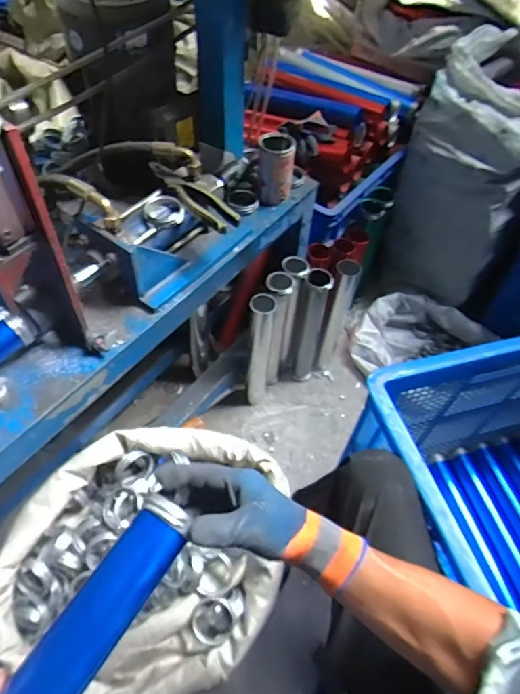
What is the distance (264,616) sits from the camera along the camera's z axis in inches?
25.29

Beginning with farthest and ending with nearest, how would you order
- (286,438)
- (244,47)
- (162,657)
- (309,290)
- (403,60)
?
(403,60) > (286,438) > (309,290) > (244,47) > (162,657)

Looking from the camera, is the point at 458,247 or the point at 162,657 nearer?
the point at 162,657

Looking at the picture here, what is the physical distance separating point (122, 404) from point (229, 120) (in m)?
0.664

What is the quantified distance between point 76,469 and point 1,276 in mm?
294

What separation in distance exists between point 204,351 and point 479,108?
83.8cm

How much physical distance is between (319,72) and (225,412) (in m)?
0.889

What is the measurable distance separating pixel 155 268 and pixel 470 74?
2.890 feet

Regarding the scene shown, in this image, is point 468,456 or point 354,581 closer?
point 354,581

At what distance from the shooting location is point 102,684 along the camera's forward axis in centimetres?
60.1

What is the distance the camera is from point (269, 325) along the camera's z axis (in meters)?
1.028

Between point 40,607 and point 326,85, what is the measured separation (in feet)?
4.053

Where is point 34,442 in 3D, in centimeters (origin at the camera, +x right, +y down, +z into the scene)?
(-30.2, 12.7, 63.3)

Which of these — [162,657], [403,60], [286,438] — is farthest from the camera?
[403,60]

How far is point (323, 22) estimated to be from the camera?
1457 mm

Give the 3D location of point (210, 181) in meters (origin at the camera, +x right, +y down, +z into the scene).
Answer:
(-0.085, -0.281, 0.803)

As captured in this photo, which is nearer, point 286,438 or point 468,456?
point 468,456

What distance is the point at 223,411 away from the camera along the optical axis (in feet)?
3.907

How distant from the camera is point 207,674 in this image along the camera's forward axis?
24.19 inches

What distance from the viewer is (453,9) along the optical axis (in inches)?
45.54

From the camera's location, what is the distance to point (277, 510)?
1.425ft

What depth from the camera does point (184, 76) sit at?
1217 millimetres

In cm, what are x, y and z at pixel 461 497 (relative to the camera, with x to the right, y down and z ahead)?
(40.9, 30.6, 95.9)
